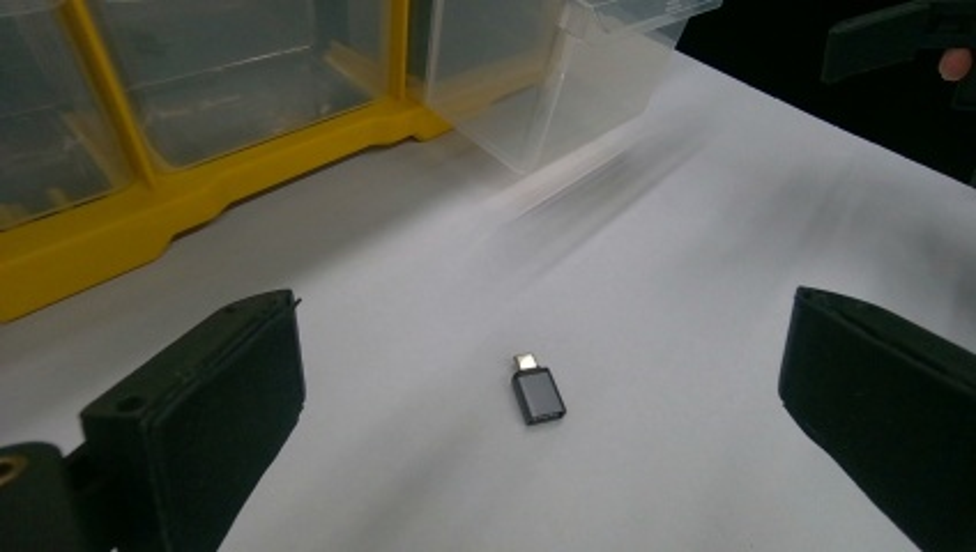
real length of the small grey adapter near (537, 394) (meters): 0.026
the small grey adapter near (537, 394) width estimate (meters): 0.014
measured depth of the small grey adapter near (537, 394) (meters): 0.177
